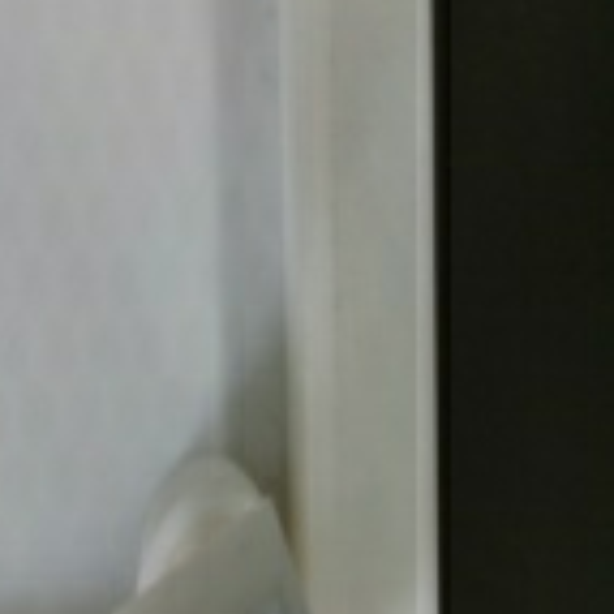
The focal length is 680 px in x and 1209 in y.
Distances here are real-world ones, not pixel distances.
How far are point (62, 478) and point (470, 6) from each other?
11.6cm

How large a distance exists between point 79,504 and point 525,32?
0.12 m

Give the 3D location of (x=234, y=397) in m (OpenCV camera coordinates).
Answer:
(-0.017, 0.012, 0.160)

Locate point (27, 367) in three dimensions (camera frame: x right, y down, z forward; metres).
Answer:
(-0.064, 0.008, 0.151)

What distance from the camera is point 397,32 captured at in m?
0.14

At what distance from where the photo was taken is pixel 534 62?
0.17 m

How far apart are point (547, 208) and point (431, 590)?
6.6 centimetres

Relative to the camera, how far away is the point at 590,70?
177mm

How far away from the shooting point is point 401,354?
0.14 meters

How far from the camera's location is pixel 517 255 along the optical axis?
17.4cm

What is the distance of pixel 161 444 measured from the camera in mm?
157

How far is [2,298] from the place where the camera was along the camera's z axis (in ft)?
0.49

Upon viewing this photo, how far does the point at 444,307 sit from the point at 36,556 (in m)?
0.10

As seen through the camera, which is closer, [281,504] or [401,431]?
[401,431]

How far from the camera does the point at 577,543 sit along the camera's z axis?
0.18 metres

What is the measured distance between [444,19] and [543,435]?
6.3 cm

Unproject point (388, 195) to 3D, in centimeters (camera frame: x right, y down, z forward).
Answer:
(1.6, -1.3, 14.0)

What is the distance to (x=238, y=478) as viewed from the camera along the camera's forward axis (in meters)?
0.15

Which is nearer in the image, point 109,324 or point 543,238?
point 109,324

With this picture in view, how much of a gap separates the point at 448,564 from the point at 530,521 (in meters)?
0.02

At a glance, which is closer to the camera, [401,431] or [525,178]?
[401,431]
